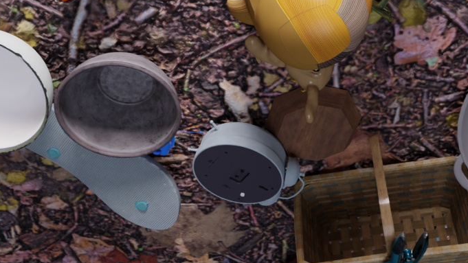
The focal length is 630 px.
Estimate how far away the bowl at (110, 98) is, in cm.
76.7
